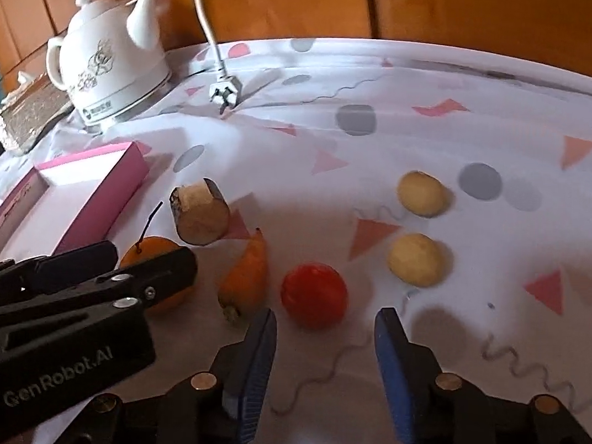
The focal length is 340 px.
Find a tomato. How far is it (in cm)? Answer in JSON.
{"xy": [314, 295], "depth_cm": 14.4}
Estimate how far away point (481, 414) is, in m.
0.064
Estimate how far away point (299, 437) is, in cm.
11.9
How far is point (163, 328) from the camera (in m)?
0.158
